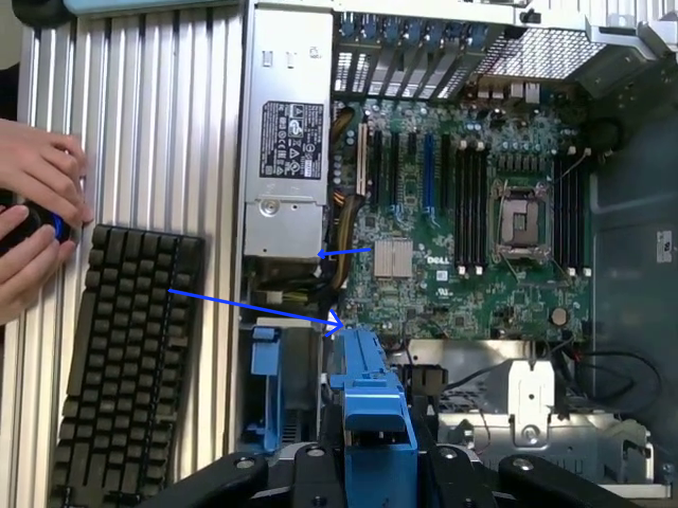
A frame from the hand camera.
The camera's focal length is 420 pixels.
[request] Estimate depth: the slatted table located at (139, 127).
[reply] 20 in
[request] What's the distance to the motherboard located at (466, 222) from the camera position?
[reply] 20 in
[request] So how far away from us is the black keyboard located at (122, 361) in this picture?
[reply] 18 in
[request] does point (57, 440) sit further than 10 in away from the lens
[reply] Yes
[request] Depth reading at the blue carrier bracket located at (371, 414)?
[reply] 4 in
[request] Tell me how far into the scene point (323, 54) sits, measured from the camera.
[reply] 14 in
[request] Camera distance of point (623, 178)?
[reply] 18 in
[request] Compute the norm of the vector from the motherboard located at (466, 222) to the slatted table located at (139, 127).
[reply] 16 in
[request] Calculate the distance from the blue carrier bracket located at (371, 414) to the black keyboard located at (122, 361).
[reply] 17 in
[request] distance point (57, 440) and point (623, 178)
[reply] 28 in
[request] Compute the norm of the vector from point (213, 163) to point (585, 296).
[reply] 19 in
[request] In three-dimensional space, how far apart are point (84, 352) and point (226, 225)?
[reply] 8 in
